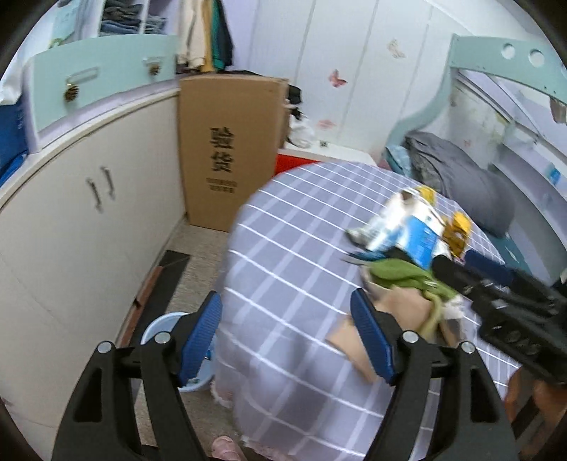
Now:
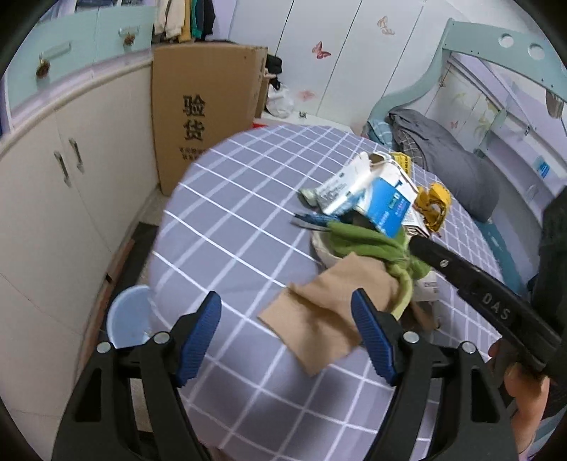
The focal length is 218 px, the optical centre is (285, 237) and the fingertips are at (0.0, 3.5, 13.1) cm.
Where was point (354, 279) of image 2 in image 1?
[398, 305]
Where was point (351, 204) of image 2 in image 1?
[391, 241]
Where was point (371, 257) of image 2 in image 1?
[411, 286]
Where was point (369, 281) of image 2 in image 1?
[409, 305]
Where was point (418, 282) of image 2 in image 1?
[447, 303]
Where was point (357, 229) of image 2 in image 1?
[399, 263]
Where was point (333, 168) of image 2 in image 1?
[370, 206]
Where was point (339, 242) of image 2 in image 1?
[385, 274]
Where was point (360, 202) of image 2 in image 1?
[398, 239]
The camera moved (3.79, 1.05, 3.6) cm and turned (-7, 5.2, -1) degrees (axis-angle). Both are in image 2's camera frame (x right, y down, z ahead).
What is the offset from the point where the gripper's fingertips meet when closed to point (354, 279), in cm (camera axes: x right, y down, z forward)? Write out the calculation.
Match in image 1: (398, 305)
Lens distortion: too large to triangulate
Depth ≈ 14.2 cm
Right of the camera ≈ 4.7 cm
Down from the camera ≈ 2.9 cm
From the fingertips = (right, down, depth) − fingertips = (4.7, 2.9, 14.2) − (0.0, 3.5, 13.1) = (4.7, -0.6, 1.1) cm
Between the fingers? maybe
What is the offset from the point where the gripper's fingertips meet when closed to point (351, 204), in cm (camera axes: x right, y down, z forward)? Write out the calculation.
Match in image 1: (391, 241)
Lens distortion: too large to triangulate
Depth ≈ 20.1 cm
Right of the camera ≈ 6.2 cm
Down from the camera ≈ -3.2 cm
From the fingertips = (right, down, depth) − fingertips = (6.2, -3.2, 20.1) − (0.0, 3.5, 13.1) = (6.2, -6.7, 7.0) cm
Between the fingers? no
